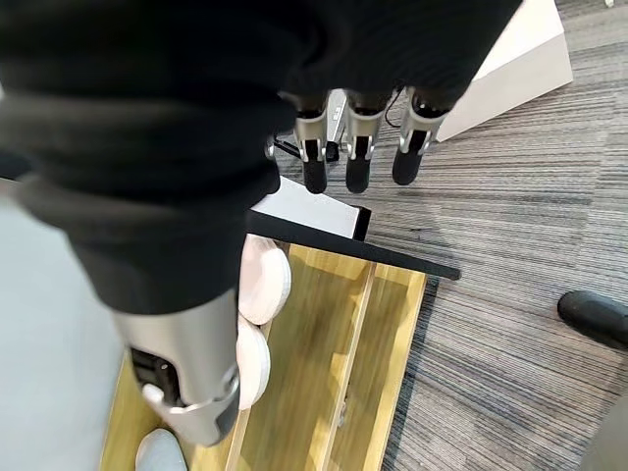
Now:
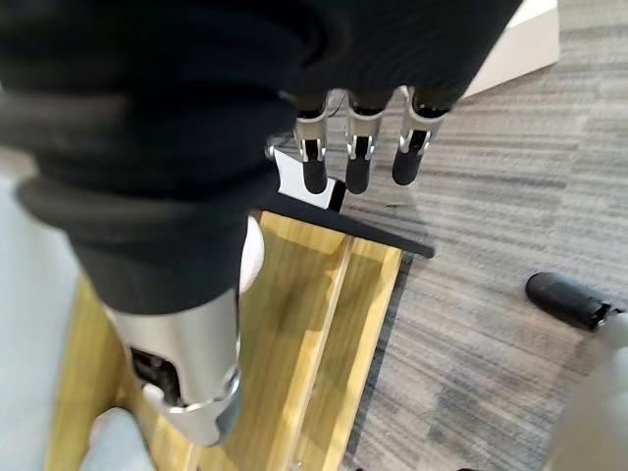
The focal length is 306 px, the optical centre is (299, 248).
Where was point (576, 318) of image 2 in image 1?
[613, 338]
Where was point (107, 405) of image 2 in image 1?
[152, 428]
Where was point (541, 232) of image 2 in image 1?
[569, 249]
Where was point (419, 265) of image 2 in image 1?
[445, 287]
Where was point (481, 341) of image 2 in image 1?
[514, 365]
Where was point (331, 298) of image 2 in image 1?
[356, 322]
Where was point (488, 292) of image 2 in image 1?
[518, 313]
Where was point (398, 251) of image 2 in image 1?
[423, 275]
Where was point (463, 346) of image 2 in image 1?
[496, 371]
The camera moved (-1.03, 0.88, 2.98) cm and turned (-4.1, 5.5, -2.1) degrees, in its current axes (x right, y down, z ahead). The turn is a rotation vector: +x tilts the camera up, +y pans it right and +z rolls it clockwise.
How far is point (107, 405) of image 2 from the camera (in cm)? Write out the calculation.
Match in image 1: (152, 428)
Lens distortion: small
With the camera's turn undone = (152, 428) rotated by (4.1, -5.5, 2.1) degrees = (114, 402)
Shift in x = 114 − 107 = 7 px, too small to triangulate
Estimated depth ≈ 44.7 cm
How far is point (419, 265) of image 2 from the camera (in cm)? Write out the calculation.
Match in image 1: (445, 287)
Lens distortion: small
With the camera's turn undone = (445, 287) rotated by (4.1, -5.5, 2.1) degrees = (409, 268)
Shift in x = 409 − 419 = -10 px
Pixels from centre = 409 − 299 = 110 px
Depth = (focal length × move right − pixels from centre × move ahead) / shift = (306 × (-1.03) − 110 × 2.98) / (-10) = (-315.18 − 327.8) / (-10) = -642.98 / (-10) = 64.3 cm
